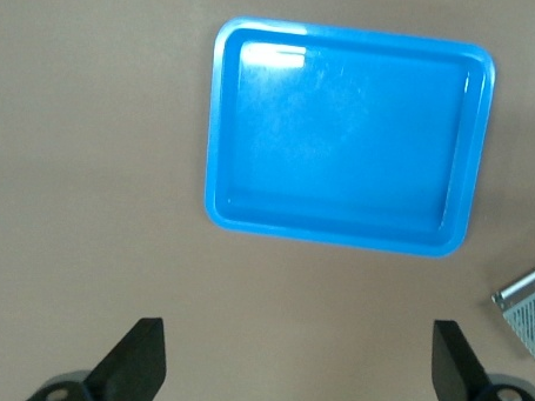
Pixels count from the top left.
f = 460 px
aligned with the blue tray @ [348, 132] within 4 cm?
No
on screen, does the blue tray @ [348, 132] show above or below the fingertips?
In the frame, the blue tray @ [348, 132] is above the fingertips.
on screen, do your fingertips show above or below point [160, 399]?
The fingertips appear above point [160, 399] in the image.
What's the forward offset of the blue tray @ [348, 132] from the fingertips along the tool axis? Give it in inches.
To be level with the blue tray @ [348, 132], the gripper must still advance 16.8 in.
